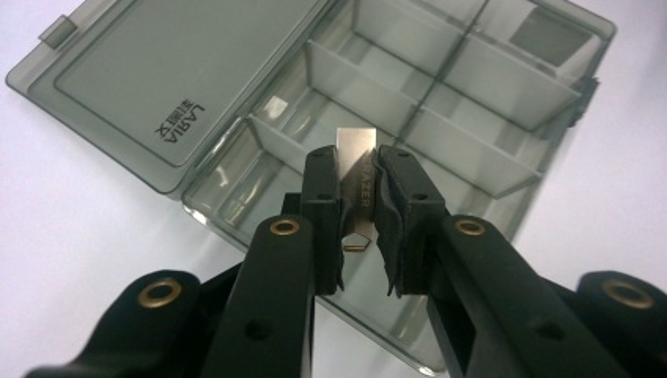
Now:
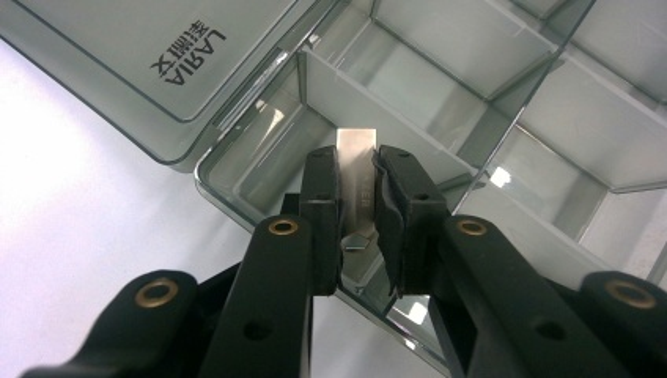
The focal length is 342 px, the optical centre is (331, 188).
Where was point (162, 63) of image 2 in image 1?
[163, 129]
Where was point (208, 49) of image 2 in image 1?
[193, 118]
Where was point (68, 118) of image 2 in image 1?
[97, 170]
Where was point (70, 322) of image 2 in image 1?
[96, 315]
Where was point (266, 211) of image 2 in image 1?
[238, 229]
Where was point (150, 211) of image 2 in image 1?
[154, 232]
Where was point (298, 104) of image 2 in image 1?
[258, 150]
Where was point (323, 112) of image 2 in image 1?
[276, 155]
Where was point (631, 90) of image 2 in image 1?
[506, 123]
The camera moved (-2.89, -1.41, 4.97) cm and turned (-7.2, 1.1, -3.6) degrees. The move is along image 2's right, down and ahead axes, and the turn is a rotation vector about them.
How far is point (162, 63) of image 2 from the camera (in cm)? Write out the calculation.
Match in image 1: (163, 129)
Lens distortion: small
With the camera's turn undone = (163, 129) rotated by (7.2, -1.1, 3.6) degrees = (155, 71)
Parallax in y = 71 - 63 = 8 px, too small to triangulate
Depth: about 12.0 cm
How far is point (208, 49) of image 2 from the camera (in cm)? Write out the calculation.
Match in image 1: (193, 118)
Lens distortion: small
With the camera's turn undone = (193, 118) rotated by (7.2, -1.1, 3.6) degrees = (186, 62)
Parallax in x = 186 - 208 = -22 px
Pixels from centre = 186 - 331 = -145 px
Depth = (focal length * move right - pixels from centre * move ahead) / parallax = (342 * (-2.89) - (-145) * 4.97) / (-22) = (-988.38 - (-720.65)) / (-22) = -267.73 / (-22) = 12.2 cm
